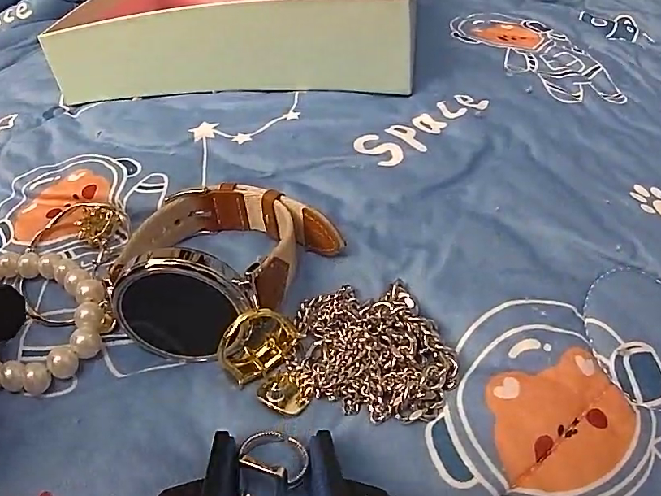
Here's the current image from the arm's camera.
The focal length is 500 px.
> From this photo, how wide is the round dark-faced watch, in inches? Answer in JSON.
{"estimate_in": 2.6}
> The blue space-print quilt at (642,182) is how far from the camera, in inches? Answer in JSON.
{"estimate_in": 6.3}
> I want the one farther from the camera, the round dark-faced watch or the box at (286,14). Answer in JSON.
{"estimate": "box"}
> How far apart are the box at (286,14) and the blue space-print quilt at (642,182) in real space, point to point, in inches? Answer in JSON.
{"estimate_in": 6.7}
